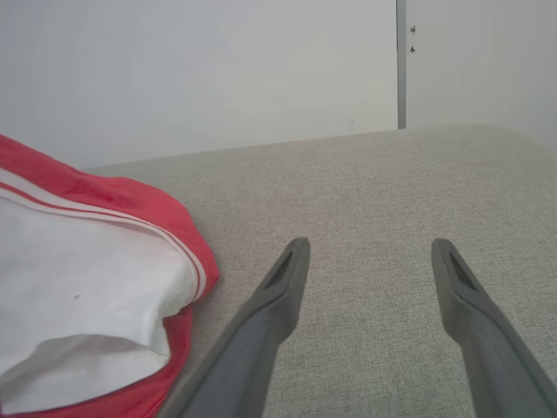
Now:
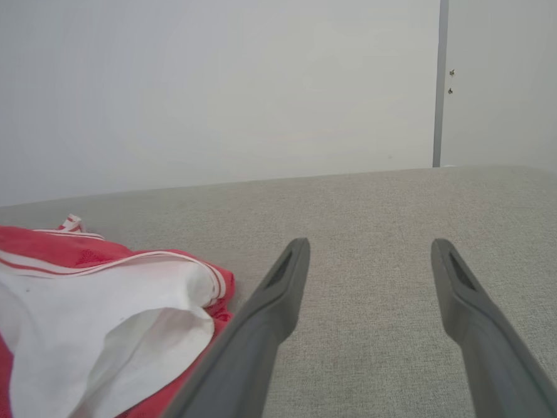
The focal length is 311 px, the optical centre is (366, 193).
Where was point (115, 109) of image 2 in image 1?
[44, 82]
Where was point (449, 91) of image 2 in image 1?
[411, 49]
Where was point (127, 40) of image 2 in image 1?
[49, 2]
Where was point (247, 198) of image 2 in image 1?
[193, 168]
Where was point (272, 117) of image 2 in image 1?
[222, 82]
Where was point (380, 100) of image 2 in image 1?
[338, 61]
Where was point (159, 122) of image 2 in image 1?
[96, 93]
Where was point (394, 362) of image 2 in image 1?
[343, 323]
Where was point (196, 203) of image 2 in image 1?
[137, 177]
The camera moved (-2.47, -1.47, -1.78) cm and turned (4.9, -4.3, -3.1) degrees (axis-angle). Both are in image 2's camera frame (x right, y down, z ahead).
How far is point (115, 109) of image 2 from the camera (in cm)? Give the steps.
In image 1: (44, 82)
Lens distortion: too large to triangulate
Depth by eye ≈ 61.3 cm
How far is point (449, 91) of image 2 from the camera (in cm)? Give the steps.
In image 1: (411, 49)
Lens distortion: small
Without the rotation = (411, 49) rotated by (-4.9, 4.3, 3.1) degrees = (440, 82)
Disparity in x = 440 − 449 = -9 px, too small to triangulate
Depth by eye ≈ 71.8 cm
